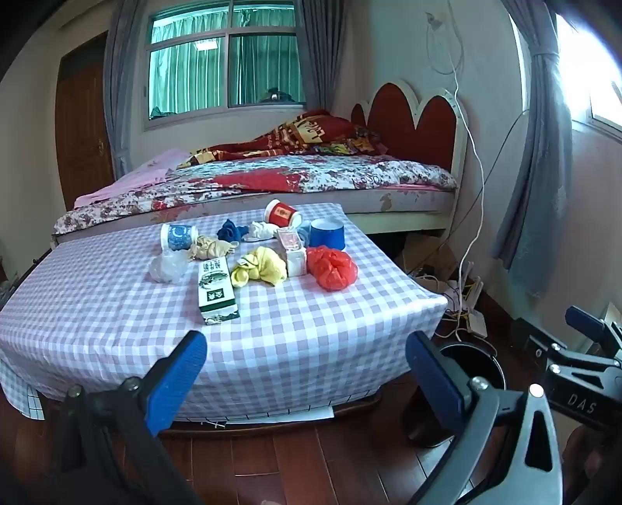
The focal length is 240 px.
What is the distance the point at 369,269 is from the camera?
1.417ft

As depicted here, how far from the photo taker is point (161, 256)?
38.5 cm

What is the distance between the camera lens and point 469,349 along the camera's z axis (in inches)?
18.98

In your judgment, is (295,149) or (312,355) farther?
(295,149)

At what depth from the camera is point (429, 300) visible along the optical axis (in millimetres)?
355

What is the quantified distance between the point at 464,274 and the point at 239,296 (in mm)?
1133

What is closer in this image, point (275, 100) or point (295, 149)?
point (295, 149)

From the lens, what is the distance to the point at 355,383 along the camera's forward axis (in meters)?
0.416

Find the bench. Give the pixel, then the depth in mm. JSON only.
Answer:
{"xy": [116, 310], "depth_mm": 329}

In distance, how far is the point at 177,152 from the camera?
158.1 centimetres

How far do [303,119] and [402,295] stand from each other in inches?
71.08

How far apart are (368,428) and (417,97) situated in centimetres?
169.4

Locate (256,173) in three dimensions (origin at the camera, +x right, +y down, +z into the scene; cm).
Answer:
(-17.8, -34.8, 84.6)

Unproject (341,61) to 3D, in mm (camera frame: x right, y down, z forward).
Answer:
(366, -1962, 1653)

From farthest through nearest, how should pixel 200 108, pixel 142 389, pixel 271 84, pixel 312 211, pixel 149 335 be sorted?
pixel 271 84
pixel 200 108
pixel 312 211
pixel 149 335
pixel 142 389

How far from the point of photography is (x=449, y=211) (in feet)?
3.372

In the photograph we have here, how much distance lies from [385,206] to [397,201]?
0.066 m

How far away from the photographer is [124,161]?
62.38 inches
